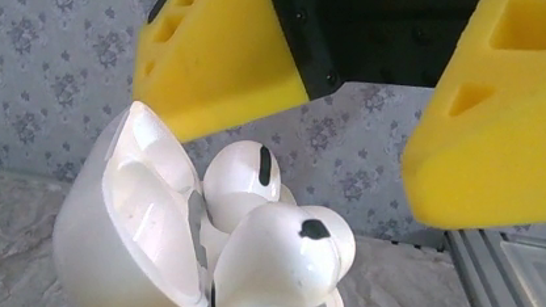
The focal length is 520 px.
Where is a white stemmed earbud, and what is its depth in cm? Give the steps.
Pixel: (278, 268)
Endpoints: (213, 287), (332, 239)
Span in the image = √((332 - 213)² + (287 - 239)²) = 128 px
Physical span ≈ 1.7 cm
Depth = focal length × physical span / span in the image = 520 × 1.7 / 128 = 6.9 cm
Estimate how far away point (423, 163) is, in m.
0.072
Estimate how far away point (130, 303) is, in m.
0.063
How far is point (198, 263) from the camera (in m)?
0.074
